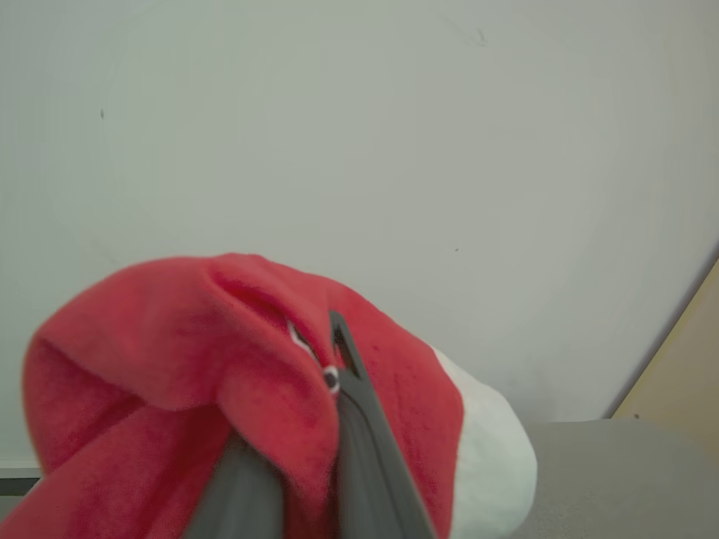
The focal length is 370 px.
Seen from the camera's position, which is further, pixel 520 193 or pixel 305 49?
pixel 520 193

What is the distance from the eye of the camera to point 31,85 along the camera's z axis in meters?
0.343

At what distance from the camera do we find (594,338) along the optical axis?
81.9 centimetres

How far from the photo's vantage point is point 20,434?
0.446 metres

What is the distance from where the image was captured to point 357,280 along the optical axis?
1.839 ft

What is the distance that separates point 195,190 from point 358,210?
217 mm

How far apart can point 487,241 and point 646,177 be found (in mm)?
324

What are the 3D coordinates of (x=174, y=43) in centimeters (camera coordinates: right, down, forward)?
(-19.8, -24.3, 38.2)

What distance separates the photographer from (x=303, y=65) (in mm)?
437

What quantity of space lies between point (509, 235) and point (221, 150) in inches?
18.35

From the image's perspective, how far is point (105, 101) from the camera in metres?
0.373

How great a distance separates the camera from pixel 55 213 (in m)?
0.386

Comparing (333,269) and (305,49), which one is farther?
(333,269)

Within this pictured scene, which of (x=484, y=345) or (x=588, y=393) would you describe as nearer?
(x=484, y=345)

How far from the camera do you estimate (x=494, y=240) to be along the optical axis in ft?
2.060

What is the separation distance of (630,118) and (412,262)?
0.419 m

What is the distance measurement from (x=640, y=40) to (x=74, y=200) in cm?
81.5

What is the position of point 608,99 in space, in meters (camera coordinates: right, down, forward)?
(0.375, -0.257, 0.599)

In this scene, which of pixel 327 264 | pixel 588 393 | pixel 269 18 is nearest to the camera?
pixel 269 18

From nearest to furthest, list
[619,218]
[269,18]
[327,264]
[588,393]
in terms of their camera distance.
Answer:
[269,18] < [327,264] < [619,218] < [588,393]

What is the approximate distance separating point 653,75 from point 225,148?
26.08 inches

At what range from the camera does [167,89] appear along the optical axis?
0.393 m

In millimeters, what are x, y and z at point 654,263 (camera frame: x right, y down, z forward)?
(597, -12, 792)
